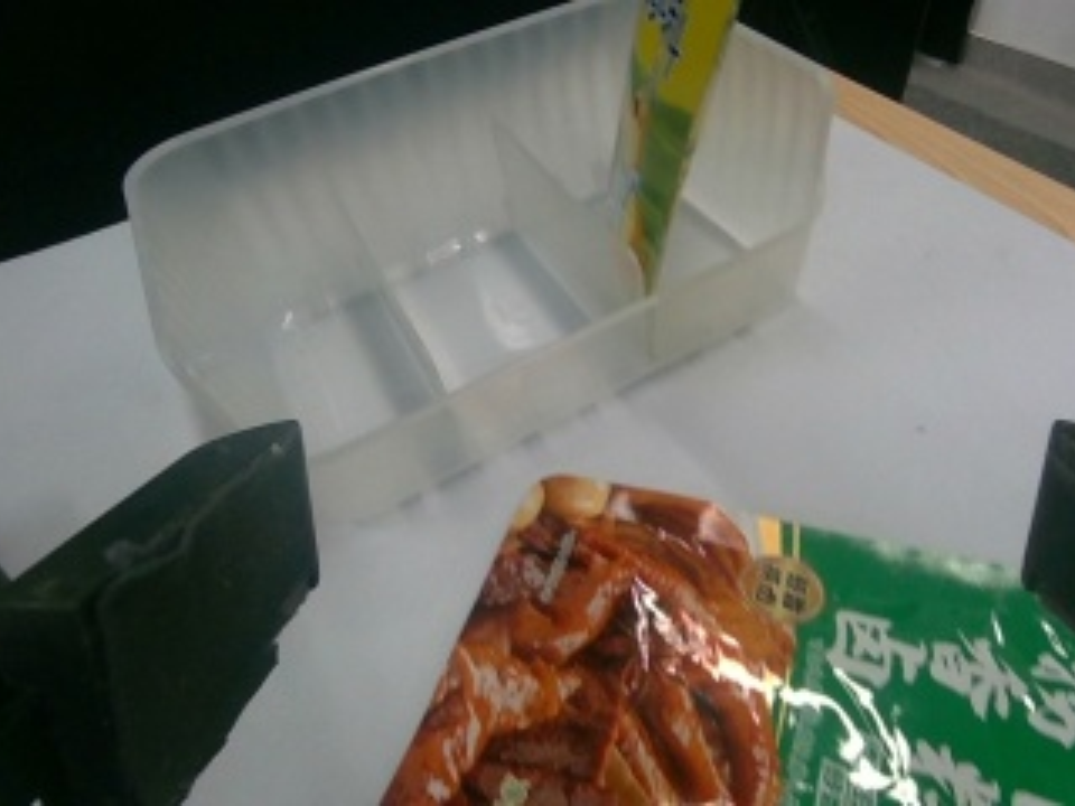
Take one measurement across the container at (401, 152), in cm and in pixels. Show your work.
Actual size ≈ 24.1 cm
Edge pixels: (164, 365), (827, 133)
Size in pixels = √((827 − 164)² + (365 − 133)²) = 702 px
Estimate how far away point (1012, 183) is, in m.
0.383
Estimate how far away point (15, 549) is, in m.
0.277
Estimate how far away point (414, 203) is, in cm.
33.6
